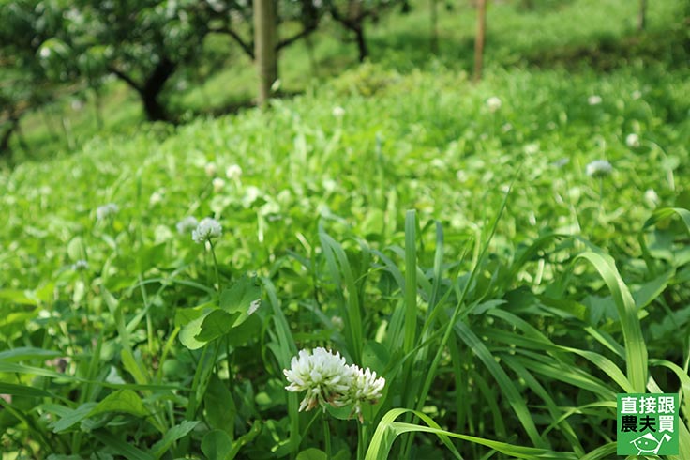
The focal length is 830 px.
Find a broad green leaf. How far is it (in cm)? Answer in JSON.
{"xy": [121, 404], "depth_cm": 39.8}
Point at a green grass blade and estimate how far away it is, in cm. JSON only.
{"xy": [624, 317], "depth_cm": 38.1}
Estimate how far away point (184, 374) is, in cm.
47.8
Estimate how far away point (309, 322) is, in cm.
51.1
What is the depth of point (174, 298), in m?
0.54
